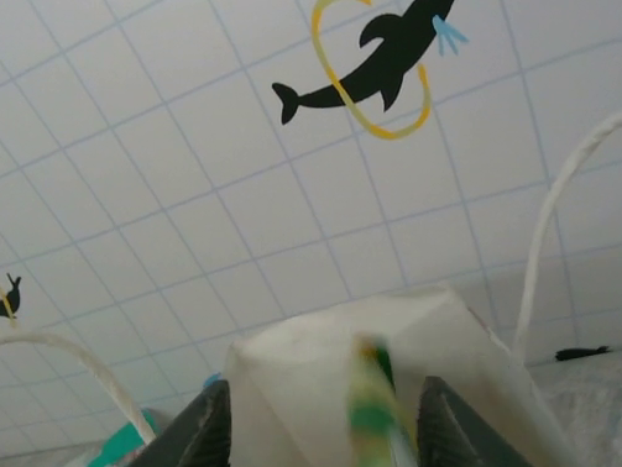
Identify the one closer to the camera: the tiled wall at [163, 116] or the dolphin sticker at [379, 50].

dolphin sticker

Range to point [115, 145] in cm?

46.1

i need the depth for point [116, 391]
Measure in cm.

64.4

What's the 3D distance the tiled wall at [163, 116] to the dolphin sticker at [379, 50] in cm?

20.0

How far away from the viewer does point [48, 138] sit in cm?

46.9

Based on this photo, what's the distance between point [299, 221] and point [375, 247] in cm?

7.7

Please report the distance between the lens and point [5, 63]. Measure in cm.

43.6

